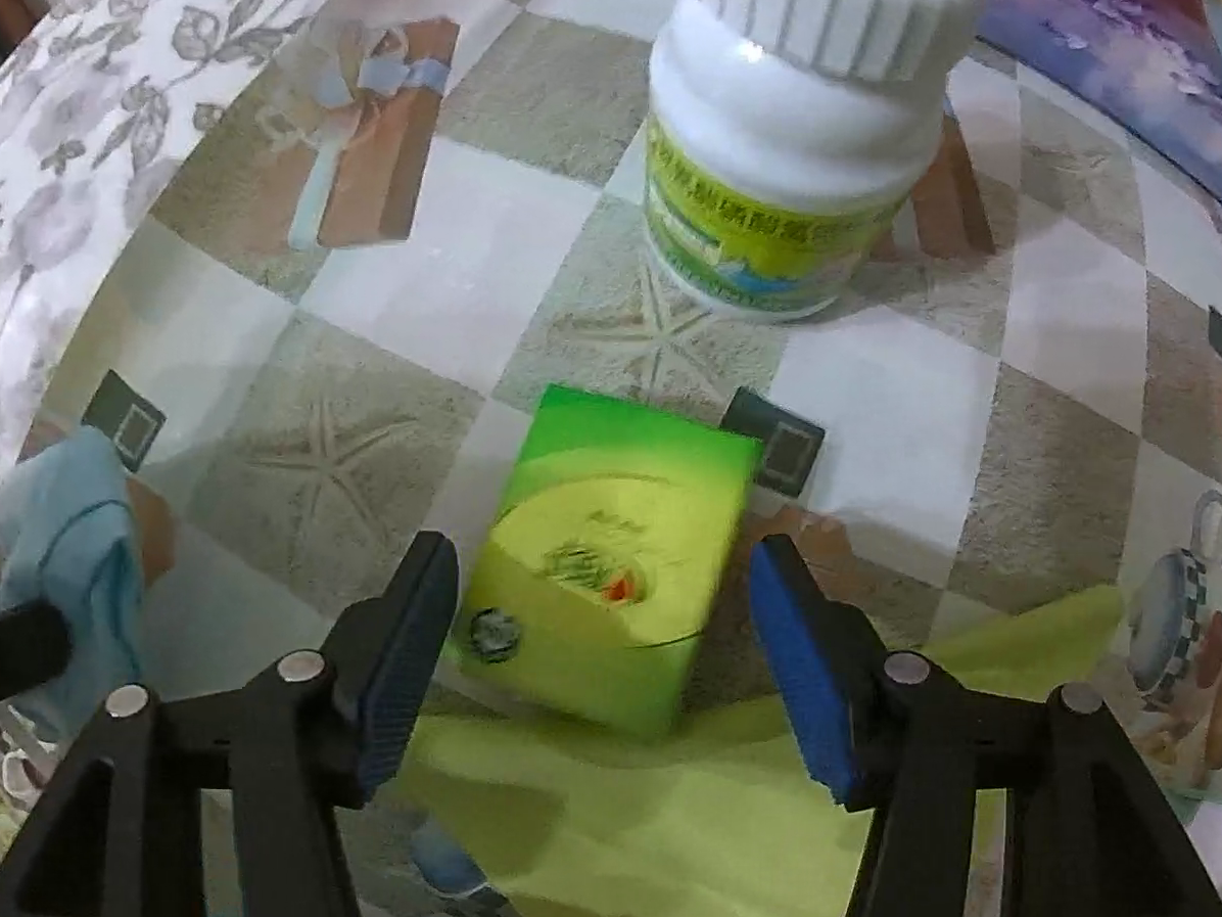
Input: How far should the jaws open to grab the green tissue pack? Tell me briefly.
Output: 1.8 in or so.
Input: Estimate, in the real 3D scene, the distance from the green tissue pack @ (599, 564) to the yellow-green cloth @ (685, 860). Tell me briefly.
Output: Estimated: 3.1 in.
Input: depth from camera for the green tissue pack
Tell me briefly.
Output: Roughly 4.6 in.
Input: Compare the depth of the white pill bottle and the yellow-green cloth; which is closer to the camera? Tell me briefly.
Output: The closer one is the white pill bottle.
